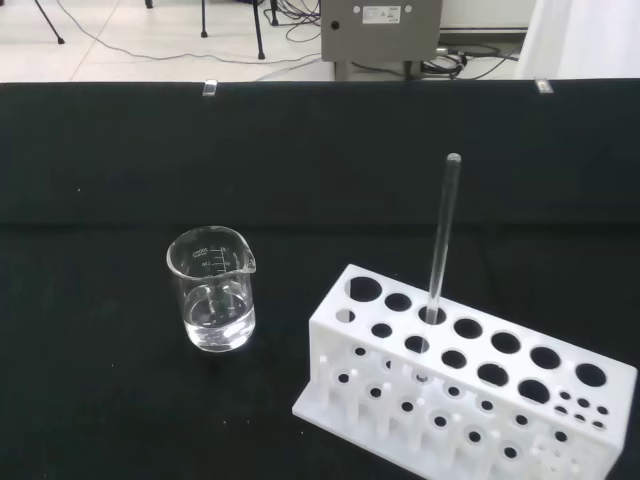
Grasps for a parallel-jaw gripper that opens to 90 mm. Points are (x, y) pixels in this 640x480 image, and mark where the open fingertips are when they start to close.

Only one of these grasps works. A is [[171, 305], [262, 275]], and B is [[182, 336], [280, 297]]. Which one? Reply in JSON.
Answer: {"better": "A", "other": "slips"}

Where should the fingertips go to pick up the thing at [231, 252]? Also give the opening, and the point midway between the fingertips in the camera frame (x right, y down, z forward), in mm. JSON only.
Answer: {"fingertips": [[159, 286], [263, 266]], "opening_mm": 90, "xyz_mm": [-96, 31, 531]}

